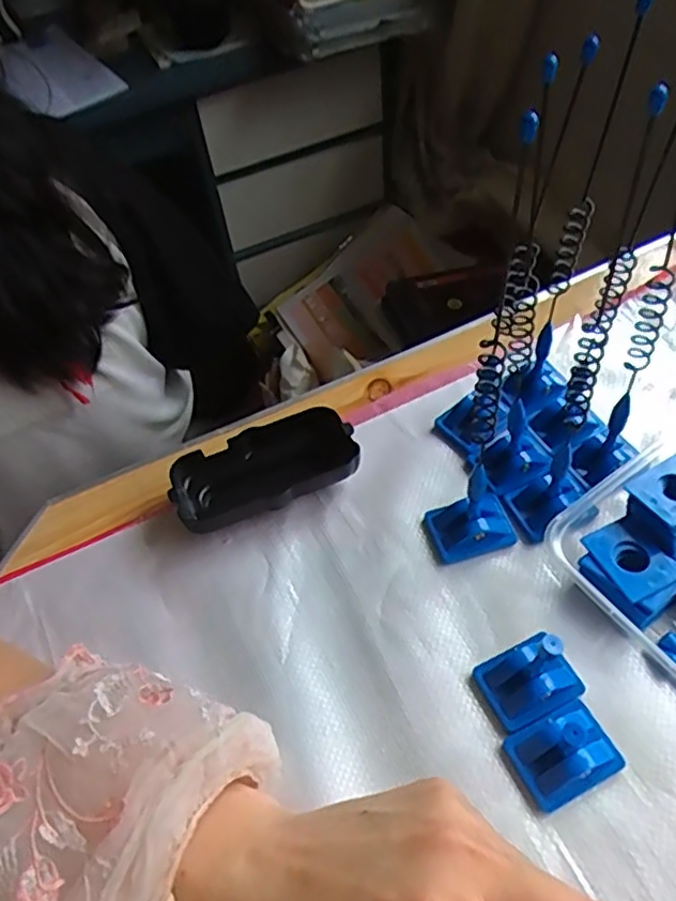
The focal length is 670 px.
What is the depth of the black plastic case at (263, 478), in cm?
40.4
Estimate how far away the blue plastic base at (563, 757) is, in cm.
30.1
